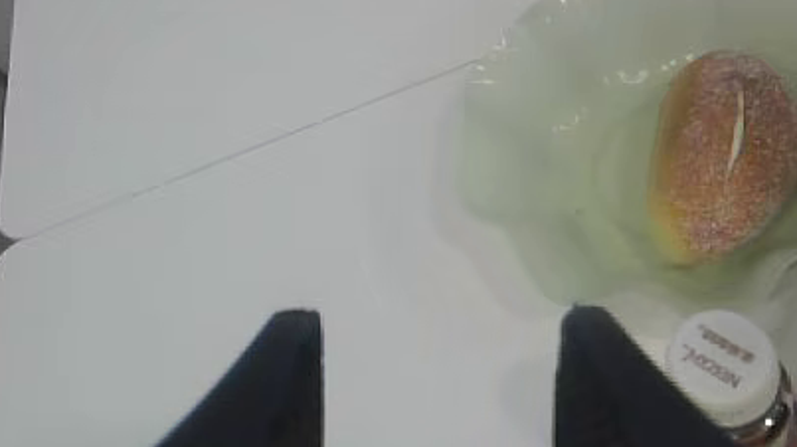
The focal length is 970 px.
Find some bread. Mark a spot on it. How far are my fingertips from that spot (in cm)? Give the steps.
Where the fingertips would meet: at (437, 378), depth ≈ 12.0 cm
Bread: at (726, 159), depth ≈ 44.4 cm
Ahead = object depth - fingertip depth = 44.4 - 12.0 = 32.4 cm
Right of the fingertips ≈ 13.8 cm
Down from the fingertips ≈ -1.5 cm
Distance = √(ahead² + right² + down²) = √(32.4² + 13.8² + (-1.5)²) = 35.2 cm
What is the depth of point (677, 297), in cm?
47.6
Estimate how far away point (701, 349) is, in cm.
29.3
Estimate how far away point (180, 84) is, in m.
0.697
